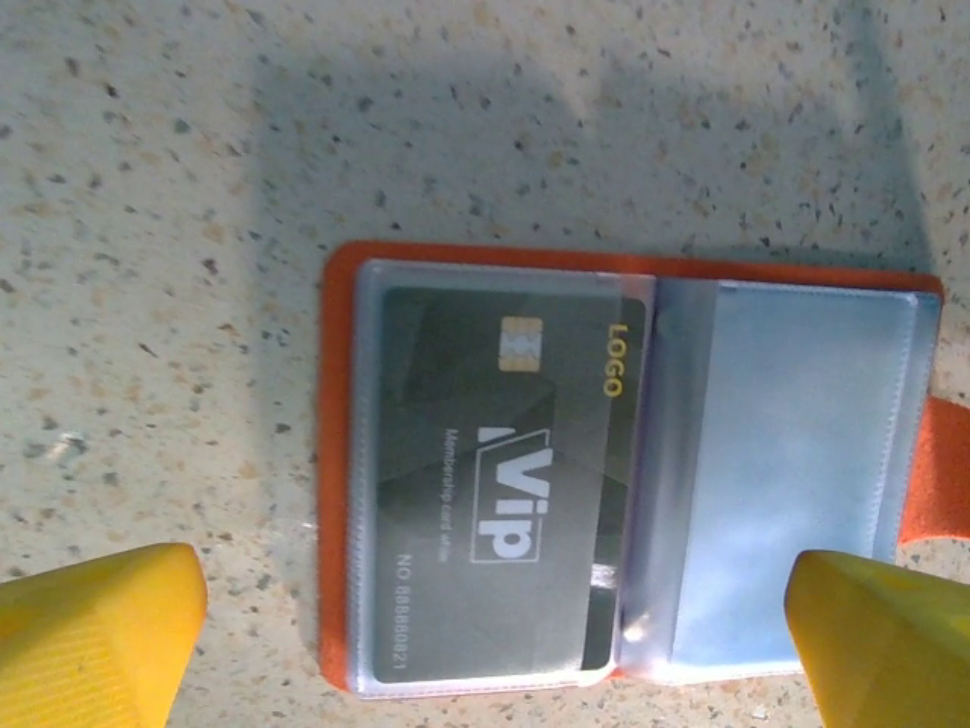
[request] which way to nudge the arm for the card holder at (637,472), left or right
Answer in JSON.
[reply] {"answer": "right"}
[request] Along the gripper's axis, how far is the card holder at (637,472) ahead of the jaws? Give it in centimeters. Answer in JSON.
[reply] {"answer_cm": 3.8}
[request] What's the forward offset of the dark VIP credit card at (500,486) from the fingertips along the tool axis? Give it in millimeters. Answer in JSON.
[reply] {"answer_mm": 32}
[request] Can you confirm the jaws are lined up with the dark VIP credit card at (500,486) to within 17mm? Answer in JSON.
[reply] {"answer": true}
